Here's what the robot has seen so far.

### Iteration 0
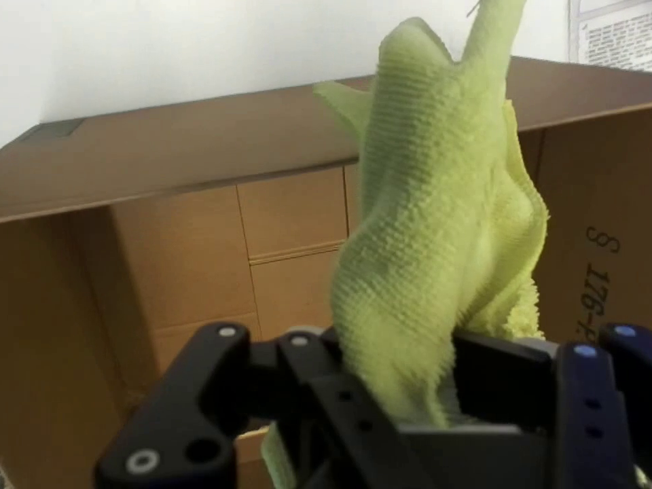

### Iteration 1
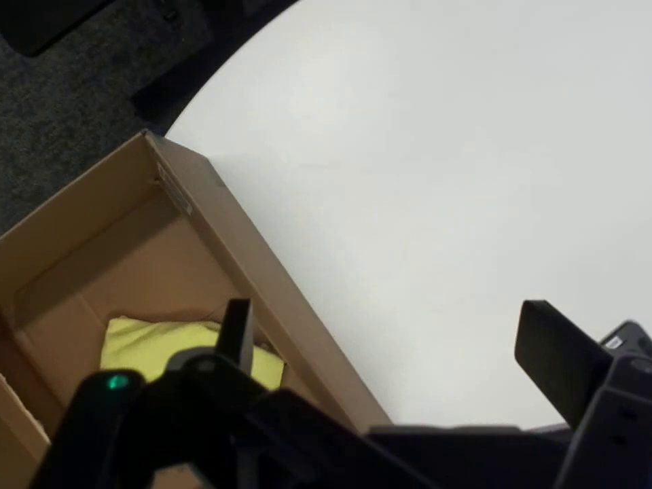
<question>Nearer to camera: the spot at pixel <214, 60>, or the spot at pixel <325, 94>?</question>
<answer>I'd say the spot at pixel <325, 94>.</answer>
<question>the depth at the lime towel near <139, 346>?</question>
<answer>621 millimeters, roughly.</answer>
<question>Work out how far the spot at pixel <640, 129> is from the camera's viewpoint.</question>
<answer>The depth is 667 millimeters.</answer>
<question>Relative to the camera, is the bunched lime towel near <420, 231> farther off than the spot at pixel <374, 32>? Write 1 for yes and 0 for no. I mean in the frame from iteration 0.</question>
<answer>0</answer>
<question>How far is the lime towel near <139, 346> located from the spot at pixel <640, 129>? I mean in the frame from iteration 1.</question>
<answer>It comes to 699 millimeters.</answer>
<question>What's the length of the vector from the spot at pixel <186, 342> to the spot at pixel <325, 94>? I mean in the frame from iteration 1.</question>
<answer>The distance is about 360 millimeters.</answer>
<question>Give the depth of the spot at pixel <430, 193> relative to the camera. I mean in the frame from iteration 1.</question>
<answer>Estimated at 661 millimeters.</answer>
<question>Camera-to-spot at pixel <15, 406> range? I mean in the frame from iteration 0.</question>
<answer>307 millimeters, roughly.</answer>
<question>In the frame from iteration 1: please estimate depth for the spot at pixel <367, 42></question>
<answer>634 millimeters, roughly.</answer>
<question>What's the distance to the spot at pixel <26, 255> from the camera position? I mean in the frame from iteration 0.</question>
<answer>It's 358 millimeters away.</answer>
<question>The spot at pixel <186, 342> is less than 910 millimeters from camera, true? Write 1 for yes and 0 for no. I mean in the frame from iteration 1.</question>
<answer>1</answer>
